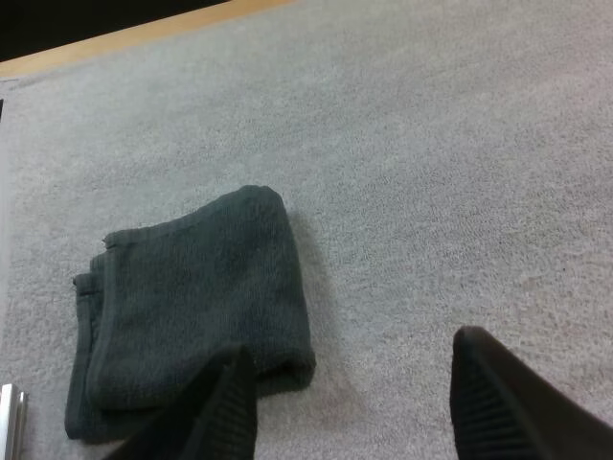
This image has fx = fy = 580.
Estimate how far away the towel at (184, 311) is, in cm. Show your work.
Real size ≈ 14.5 cm
Endpoints: (77, 341), (301, 280)
Size in pixels = √((301 − 77)² + (341 − 280)²) = 232 px
Depth = focal length × real size ÷ size in pixels = 580 × 14.5 ÷ 232 = 36.2 cm
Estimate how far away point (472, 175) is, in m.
0.43
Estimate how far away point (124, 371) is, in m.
0.33
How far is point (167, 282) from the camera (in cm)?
37.1
